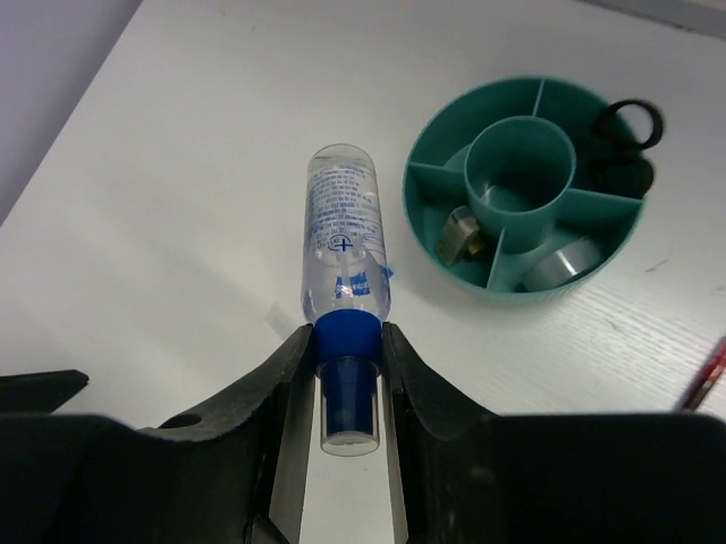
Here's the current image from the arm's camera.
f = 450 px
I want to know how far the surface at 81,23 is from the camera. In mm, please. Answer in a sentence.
Along the camera's viewing axis, the surface at 81,23 is 530 millimeters out.
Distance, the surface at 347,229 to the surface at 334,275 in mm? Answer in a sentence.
The actual distance between the surface at 347,229 and the surface at 334,275 is close to 20 millimeters.
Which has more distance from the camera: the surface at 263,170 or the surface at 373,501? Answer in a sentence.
As for the surface at 373,501 and the surface at 263,170, the farther away is the surface at 263,170.
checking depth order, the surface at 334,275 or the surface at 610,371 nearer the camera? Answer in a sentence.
Of the surface at 334,275 and the surface at 610,371, nearest the camera position is the surface at 334,275.
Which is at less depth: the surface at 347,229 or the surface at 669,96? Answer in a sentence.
Between the surface at 347,229 and the surface at 669,96, the one more in the foreground is the surface at 347,229.
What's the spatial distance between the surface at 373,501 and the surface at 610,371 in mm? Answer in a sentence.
Measured in 3D, the distance from the surface at 373,501 to the surface at 610,371 is 210 millimeters.
